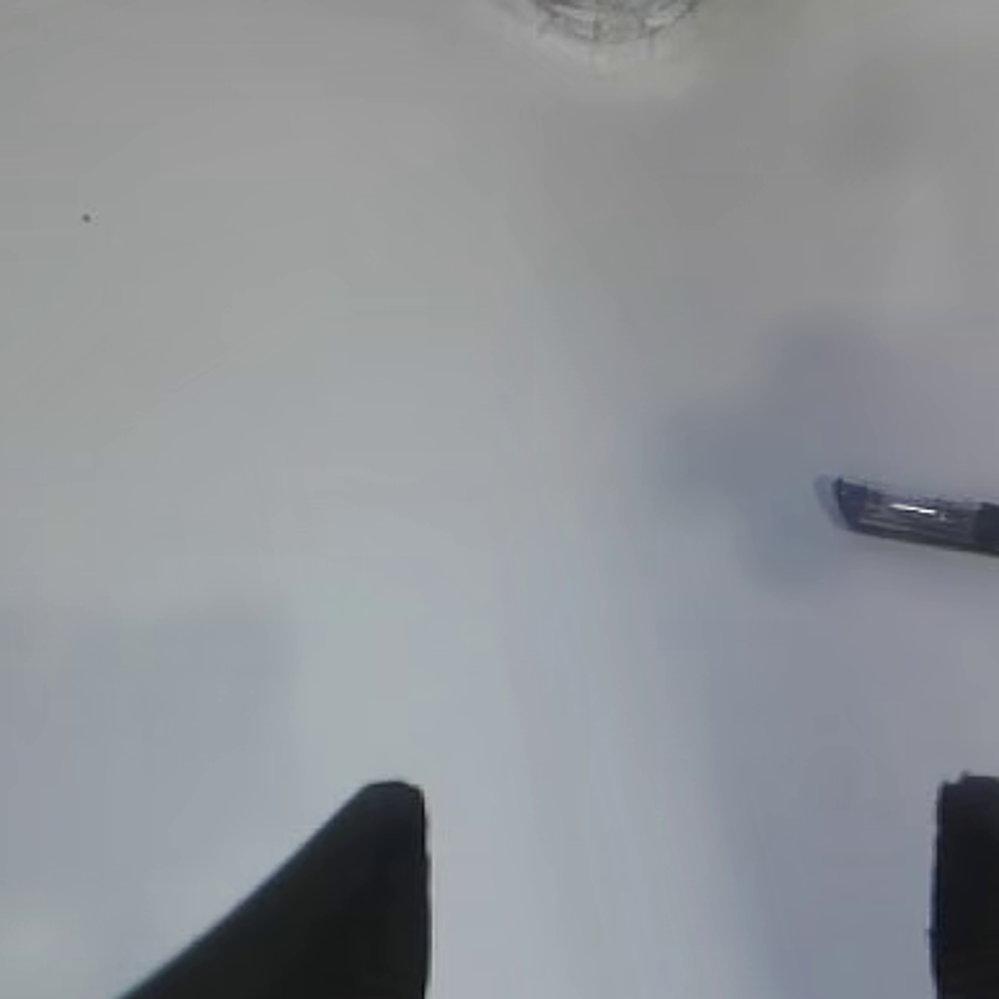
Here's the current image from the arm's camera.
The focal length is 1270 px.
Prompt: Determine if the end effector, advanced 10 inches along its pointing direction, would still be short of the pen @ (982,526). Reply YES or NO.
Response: NO

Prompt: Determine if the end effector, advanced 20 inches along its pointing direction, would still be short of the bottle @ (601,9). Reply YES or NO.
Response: NO

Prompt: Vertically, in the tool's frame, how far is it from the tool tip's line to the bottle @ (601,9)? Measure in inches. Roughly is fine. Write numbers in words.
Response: up three inches

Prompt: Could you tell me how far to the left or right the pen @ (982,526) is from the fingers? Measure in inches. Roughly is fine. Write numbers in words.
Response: right three inches

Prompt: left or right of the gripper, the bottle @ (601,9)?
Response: left

